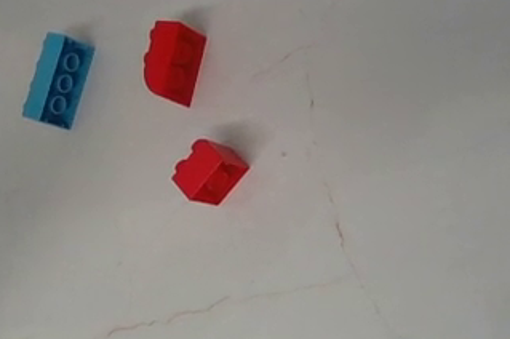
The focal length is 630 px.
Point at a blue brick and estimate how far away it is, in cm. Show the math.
Position in the image: (58, 79)
Endpoints: (46, 124), (71, 39)
Size in the image = √((71 - 46)² + (124 - 39)²) = 89 px
Actual size ≈ 6.3 cm
Depth = focal length · actual size / size in the image = 630 · 6.3 / 89 = 44.6 cm
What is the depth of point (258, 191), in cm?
37.0
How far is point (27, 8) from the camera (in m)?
0.513
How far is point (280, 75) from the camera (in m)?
0.375
